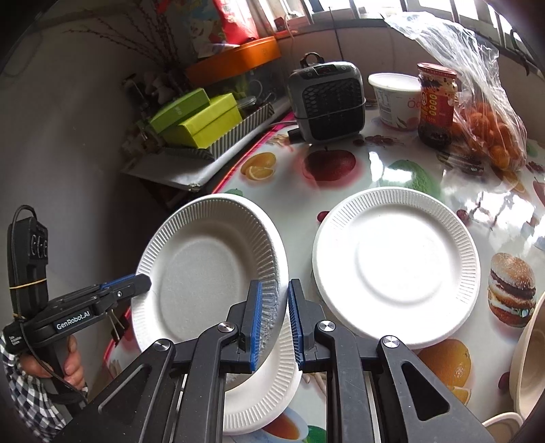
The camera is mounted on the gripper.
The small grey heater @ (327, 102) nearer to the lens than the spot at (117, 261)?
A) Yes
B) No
A) Yes
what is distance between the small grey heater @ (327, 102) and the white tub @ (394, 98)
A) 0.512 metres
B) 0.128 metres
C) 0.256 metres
B) 0.128 metres
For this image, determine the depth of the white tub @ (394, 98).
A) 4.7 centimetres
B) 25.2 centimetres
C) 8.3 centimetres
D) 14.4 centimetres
B) 25.2 centimetres
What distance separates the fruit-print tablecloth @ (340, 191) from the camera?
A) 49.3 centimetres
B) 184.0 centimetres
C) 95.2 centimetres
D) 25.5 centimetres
D) 25.5 centimetres
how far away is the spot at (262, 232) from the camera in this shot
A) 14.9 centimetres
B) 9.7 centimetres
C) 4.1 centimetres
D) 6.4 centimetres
A) 14.9 centimetres
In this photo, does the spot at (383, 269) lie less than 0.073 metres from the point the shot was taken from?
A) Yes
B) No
B) No
